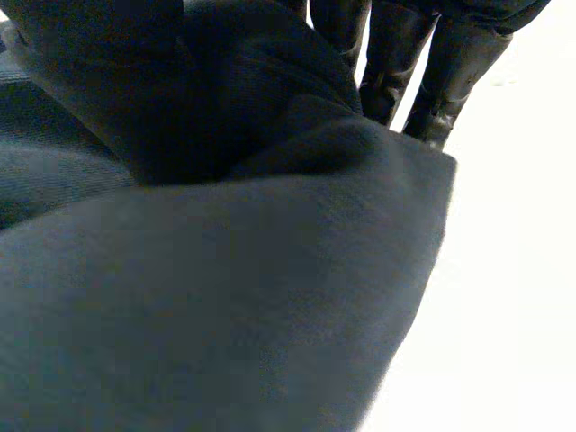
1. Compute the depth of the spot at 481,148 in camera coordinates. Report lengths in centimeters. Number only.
47
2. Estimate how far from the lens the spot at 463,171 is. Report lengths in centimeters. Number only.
47
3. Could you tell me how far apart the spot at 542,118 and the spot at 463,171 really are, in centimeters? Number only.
12
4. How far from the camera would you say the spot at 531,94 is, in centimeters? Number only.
46
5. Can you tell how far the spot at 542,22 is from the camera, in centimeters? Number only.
45
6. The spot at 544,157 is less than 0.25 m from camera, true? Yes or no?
no
